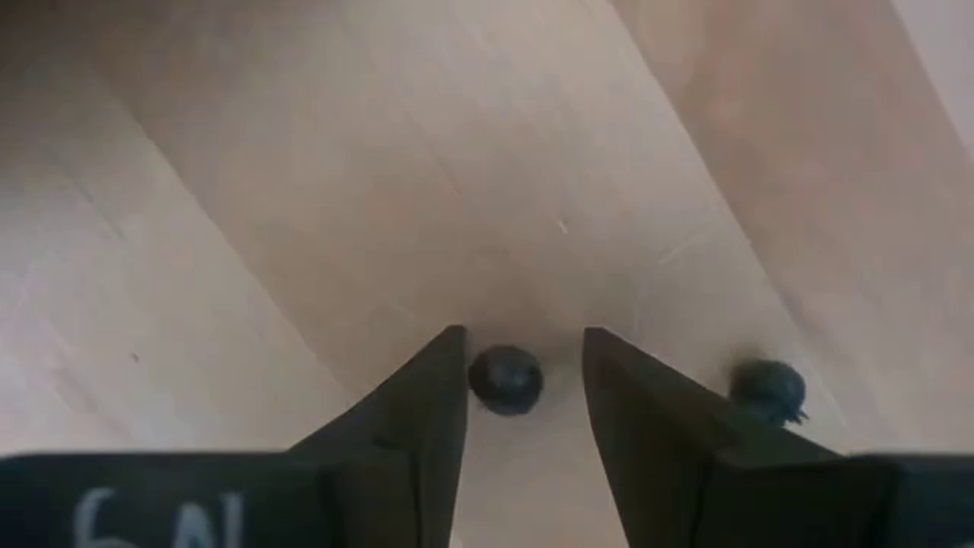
to point at the small dark berry how must the gripper move in left right and up down
Answer: 0.7 centimetres to the left / 0.3 centimetres down
Can you tell how far the small dark berry is from the camera?
Options: 5.4 centimetres | 10.7 centimetres | 42.0 centimetres | 21.2 centimetres
Answer: 10.7 centimetres
